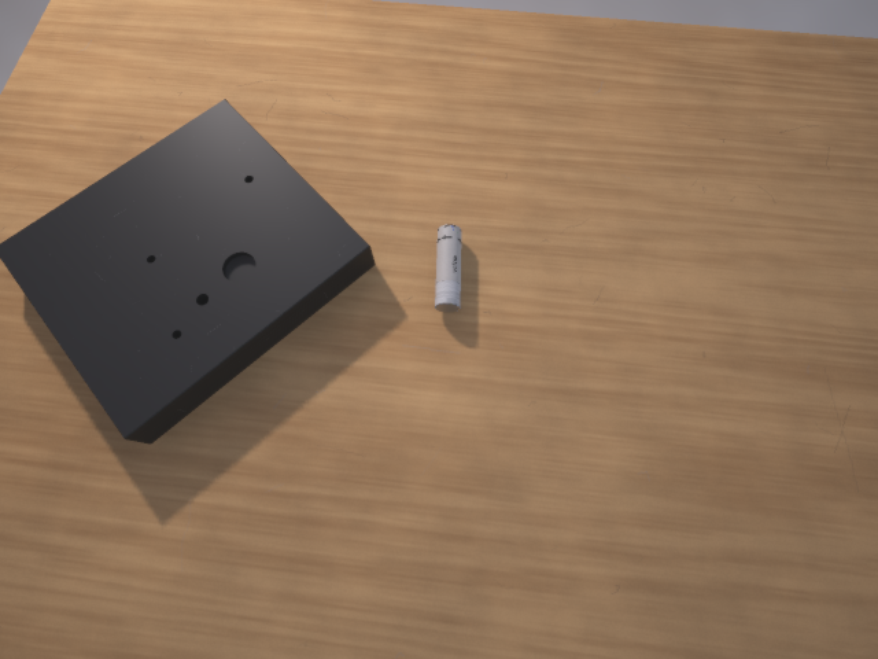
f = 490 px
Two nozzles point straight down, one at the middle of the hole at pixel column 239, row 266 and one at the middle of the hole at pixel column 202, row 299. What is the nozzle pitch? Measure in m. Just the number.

0.026

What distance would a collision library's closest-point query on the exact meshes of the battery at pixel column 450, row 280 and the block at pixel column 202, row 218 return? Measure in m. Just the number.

0.037

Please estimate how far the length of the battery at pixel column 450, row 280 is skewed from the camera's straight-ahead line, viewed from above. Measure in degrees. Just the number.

3

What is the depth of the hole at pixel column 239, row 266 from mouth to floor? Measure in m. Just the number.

0.004

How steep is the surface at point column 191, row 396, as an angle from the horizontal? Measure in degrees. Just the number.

89

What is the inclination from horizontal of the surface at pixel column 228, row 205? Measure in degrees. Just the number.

0

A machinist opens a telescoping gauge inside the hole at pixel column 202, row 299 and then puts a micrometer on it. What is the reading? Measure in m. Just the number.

0.007

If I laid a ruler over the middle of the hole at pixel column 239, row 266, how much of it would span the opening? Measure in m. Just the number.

0.018

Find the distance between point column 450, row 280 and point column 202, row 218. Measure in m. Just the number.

0.145

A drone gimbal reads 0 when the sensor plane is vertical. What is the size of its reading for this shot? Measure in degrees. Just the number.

71

